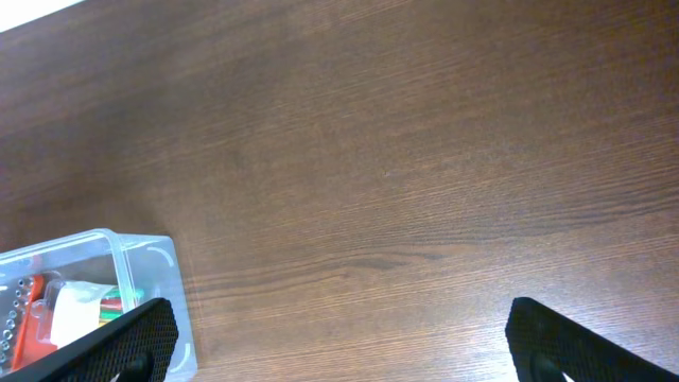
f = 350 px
- the container seen at (121, 261) less than 600 millimeters from the end effector fingertips
- yes
